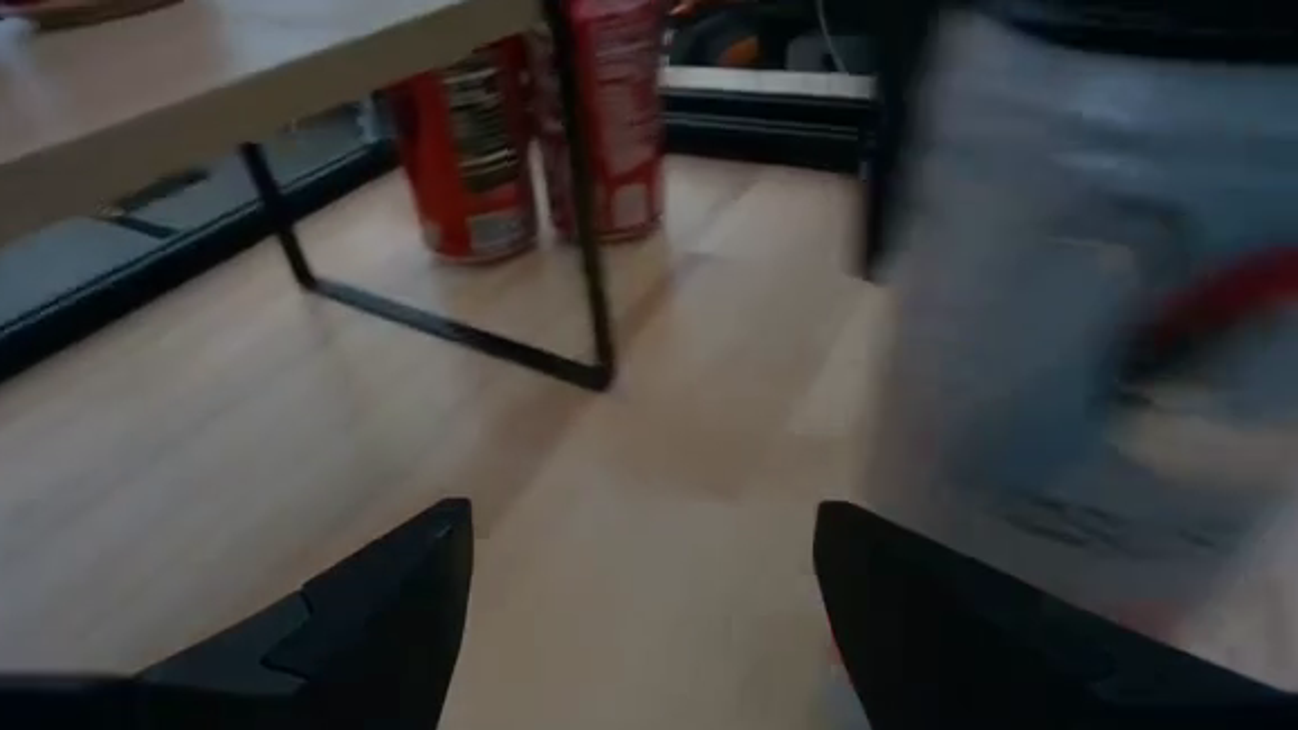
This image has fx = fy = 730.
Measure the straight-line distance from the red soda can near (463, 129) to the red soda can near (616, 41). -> 7.8 centimetres
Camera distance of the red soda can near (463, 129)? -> 33.3 centimetres
